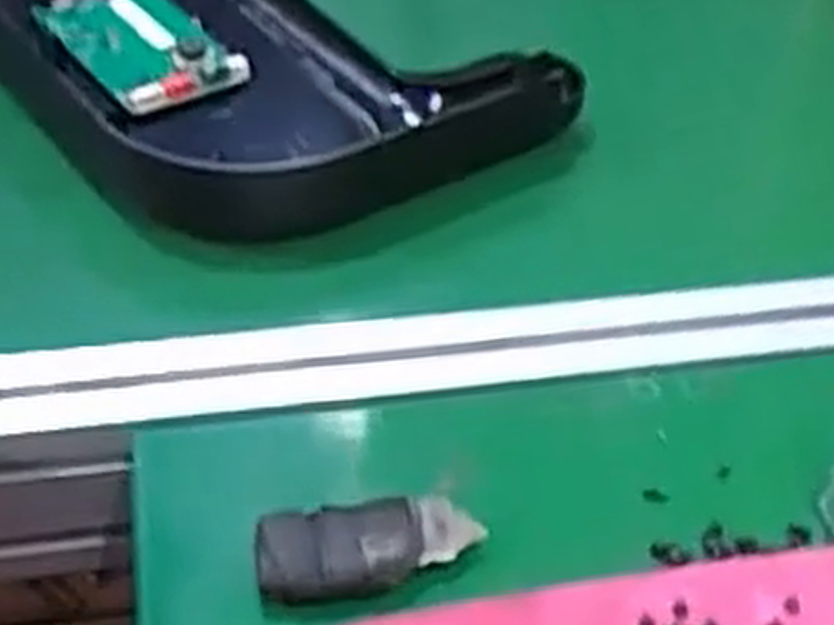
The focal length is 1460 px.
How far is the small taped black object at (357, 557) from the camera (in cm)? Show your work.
Endpoints: (255, 564), (487, 534)
Real span ≈ 7.7 cm
Span in the image = sqrt((487 - 255)^2 + (564 - 534)^2) = 234 px
Depth = focal length * real span / span in the image = 1460 * 7.7 / 234 = 48.0 cm
